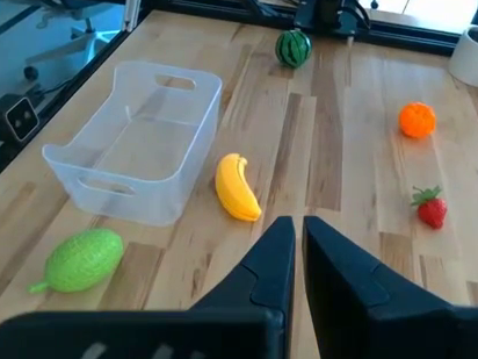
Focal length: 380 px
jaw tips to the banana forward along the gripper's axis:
28.1cm
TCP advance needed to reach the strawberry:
29.7cm
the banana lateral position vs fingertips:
Left: 3.9cm
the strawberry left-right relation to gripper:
Right
